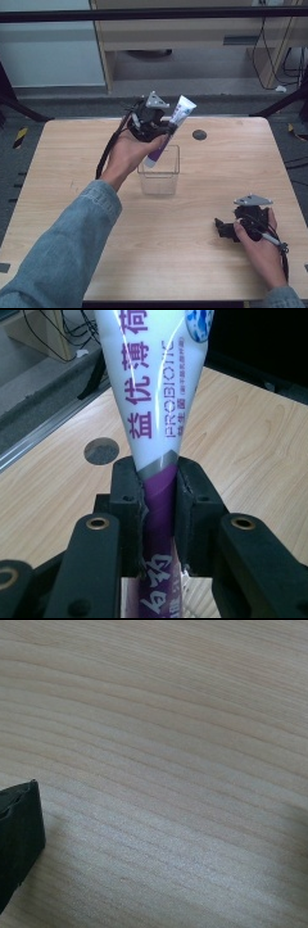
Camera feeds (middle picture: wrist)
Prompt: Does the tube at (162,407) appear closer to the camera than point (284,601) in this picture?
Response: Nope

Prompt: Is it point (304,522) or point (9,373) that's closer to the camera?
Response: Going with point (304,522).

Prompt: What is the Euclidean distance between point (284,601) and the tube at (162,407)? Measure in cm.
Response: ~6.1 cm

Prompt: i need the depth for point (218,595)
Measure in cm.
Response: Somewhere near 7.6 cm.

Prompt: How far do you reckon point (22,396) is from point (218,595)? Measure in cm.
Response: Close to 146.2 cm.

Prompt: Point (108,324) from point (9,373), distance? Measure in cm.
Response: It's about 161.5 cm.

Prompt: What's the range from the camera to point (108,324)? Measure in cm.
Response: 8.6 cm.

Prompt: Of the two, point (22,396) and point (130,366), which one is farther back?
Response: Point (22,396), by depth.

